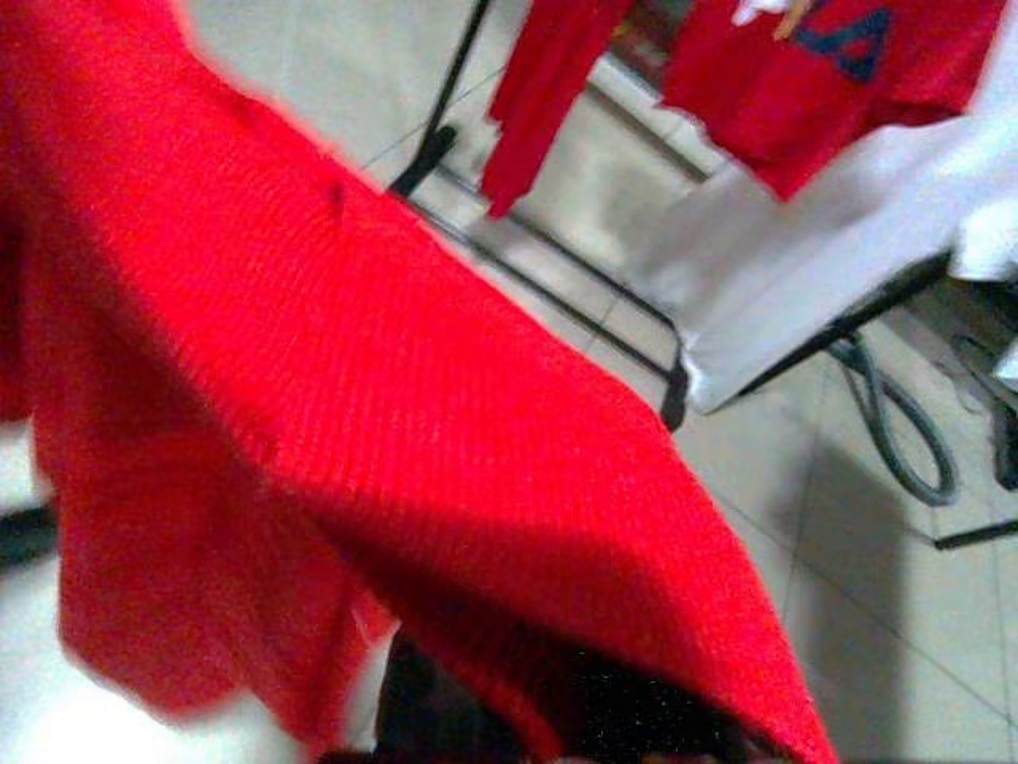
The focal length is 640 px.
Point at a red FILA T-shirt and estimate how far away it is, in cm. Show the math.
Location: (864, 64)
Edges: (664, 99), (967, 99)
Size in the image = 967 - 664 = 303 px
Physical size ≈ 37.5 cm
Depth = focal length * physical size / size in the image = 640 * 37.5 / 303 = 79.2 cm
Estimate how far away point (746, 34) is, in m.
0.84
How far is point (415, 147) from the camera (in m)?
1.19
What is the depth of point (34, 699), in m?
0.63
